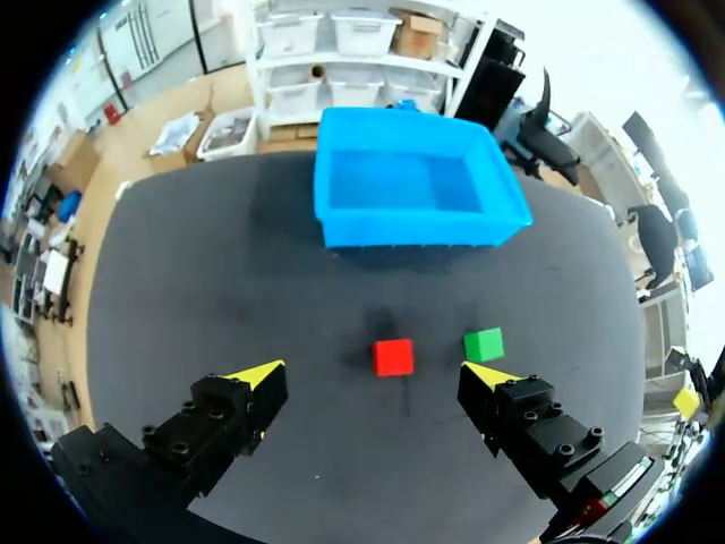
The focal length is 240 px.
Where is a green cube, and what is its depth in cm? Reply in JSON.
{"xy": [482, 345], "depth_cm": 21.1}
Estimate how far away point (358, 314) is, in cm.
23.4
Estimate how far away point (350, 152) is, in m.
0.295
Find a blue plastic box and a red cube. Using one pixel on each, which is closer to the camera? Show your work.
Blue plastic box: at (406, 178), depth ≈ 29.4 cm
Red cube: at (393, 354), depth ≈ 19.7 cm
Depths: 19.7 < 29.4
Closer: red cube
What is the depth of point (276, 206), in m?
0.262
